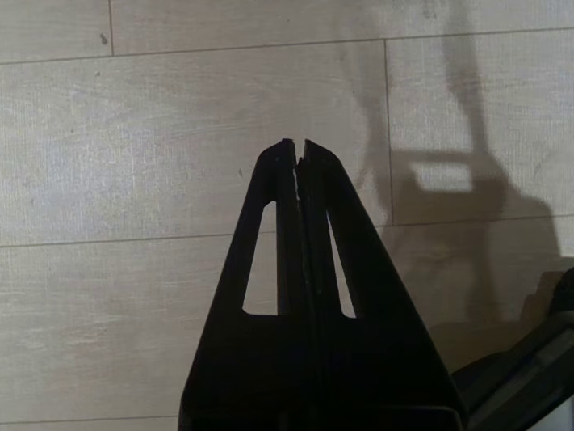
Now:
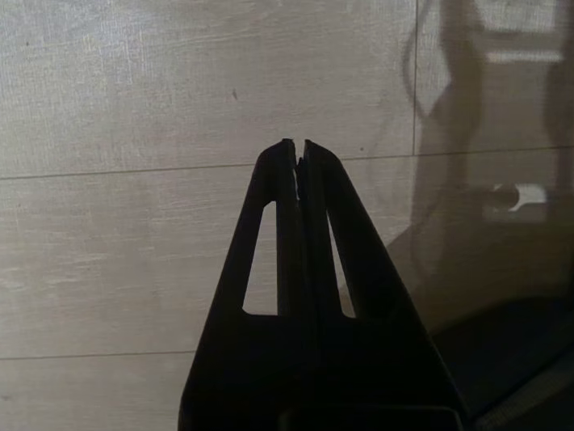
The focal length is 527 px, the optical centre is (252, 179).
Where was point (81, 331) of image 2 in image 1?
[94, 393]
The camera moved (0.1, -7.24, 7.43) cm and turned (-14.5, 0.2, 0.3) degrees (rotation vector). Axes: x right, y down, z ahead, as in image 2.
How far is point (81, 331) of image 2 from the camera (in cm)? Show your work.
Same point in image 1: (94, 393)
Lens distortion: small
Corrected for the turn = (94, 393) rotated by (14.5, -0.2, -0.3) degrees = (103, 250)
Disparity in y = 250 - 331 = -81 px
Pixels from centre = 250 - 179 = 71 px
Depth = (focal length * move down - pixels from centre * move ahead) / disparity = (527 * (-7.24) - 71 * 7.43) / (-81) = (-3815.48 - 527.53) / (-81) = -4343.01 / (-81) = 53.6 cm
